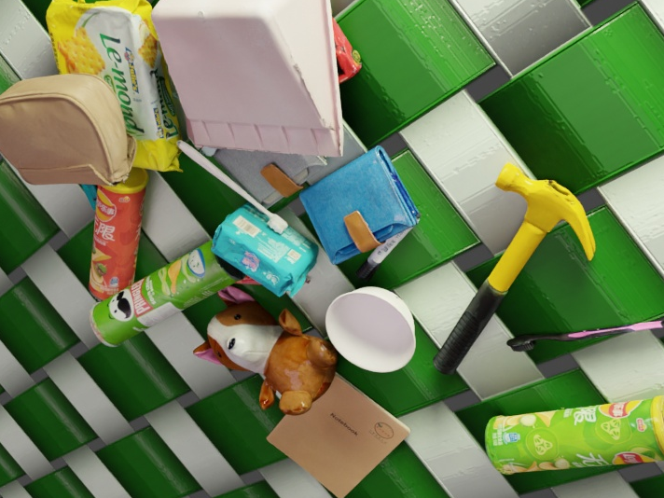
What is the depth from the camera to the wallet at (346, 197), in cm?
103.8
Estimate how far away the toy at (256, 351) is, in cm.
118.0
